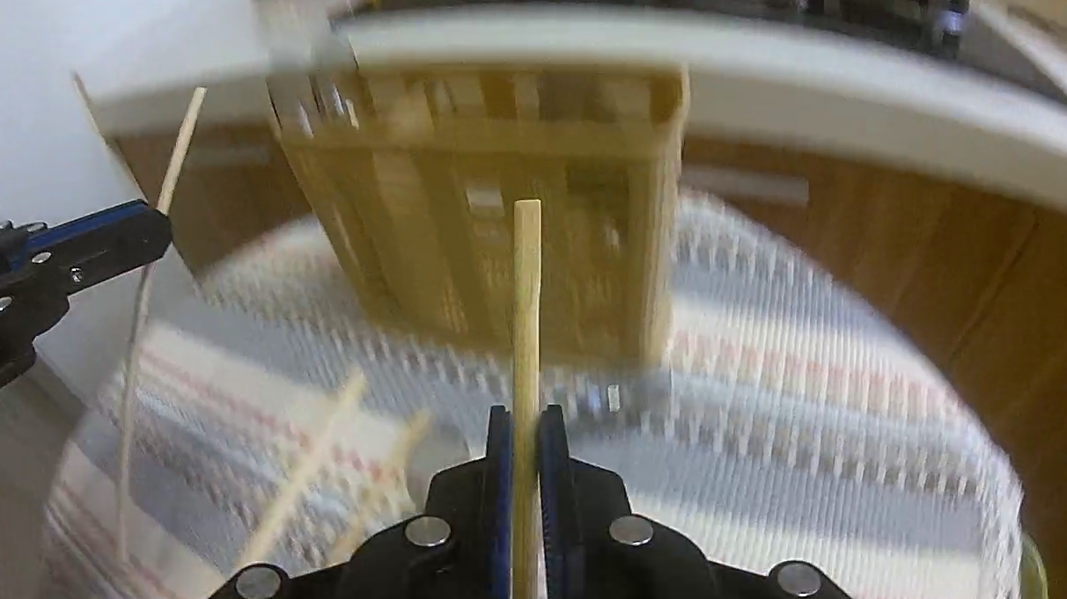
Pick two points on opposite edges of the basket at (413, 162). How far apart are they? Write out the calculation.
Actual size ≈ 15.5 cm
Edge pixels: (476, 348), (485, 65)
Size in pixels = √((485 - 476)² + (348 - 65)²) = 283 px
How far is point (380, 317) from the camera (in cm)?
33.0
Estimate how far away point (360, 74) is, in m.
0.271
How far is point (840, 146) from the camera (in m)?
0.317
